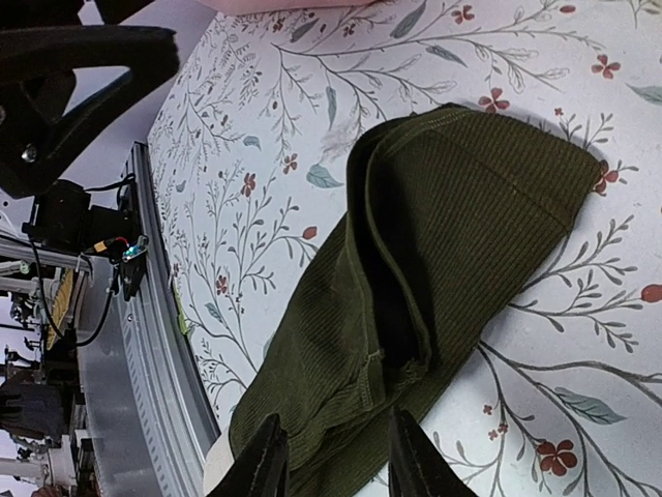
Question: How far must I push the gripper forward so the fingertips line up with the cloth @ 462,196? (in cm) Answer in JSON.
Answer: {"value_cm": 5.8}

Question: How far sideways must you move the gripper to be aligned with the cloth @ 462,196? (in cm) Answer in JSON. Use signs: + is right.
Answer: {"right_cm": 4.7}

